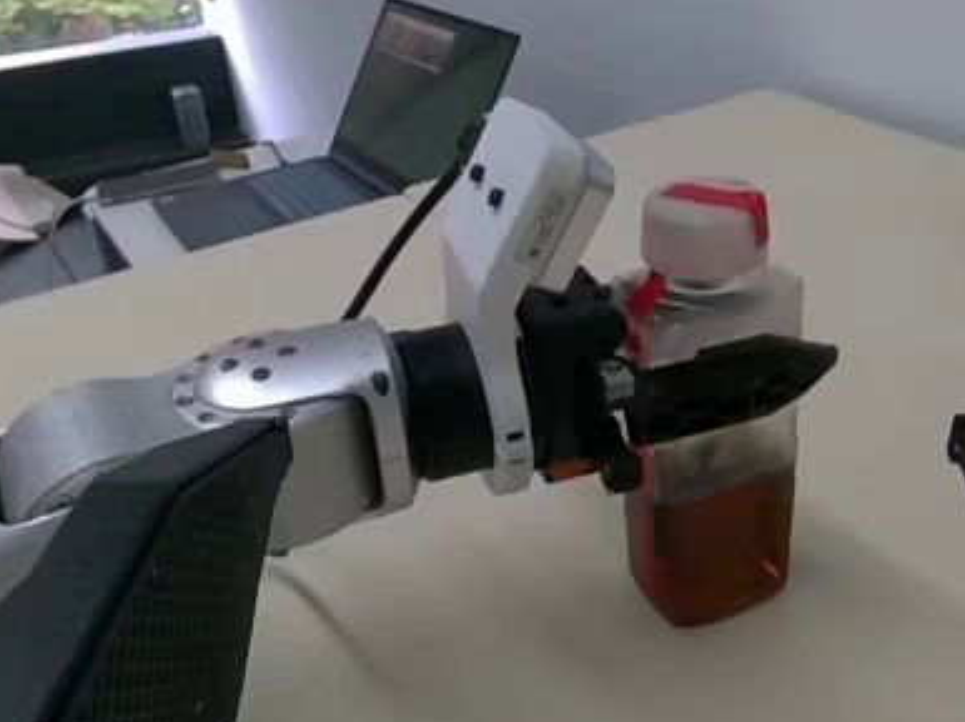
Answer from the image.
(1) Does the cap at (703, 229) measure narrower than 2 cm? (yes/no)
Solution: No.
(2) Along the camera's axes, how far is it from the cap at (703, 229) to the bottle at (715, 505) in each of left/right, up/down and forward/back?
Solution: Right: 1.1 cm, down: 8.9 cm, forward: 3.5 cm.
